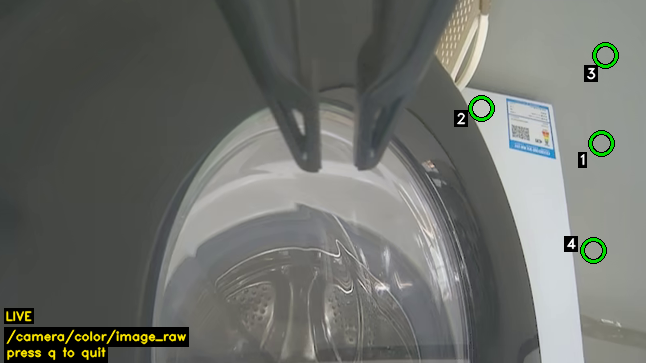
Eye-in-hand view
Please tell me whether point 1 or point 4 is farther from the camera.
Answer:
point 4
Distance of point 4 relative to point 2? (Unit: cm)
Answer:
roughly 56.0 cm
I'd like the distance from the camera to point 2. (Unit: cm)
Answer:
roughly 58.7 cm
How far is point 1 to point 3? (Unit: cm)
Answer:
roughly 17.1 cm
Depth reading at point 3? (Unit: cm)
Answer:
roughly 55.0 cm
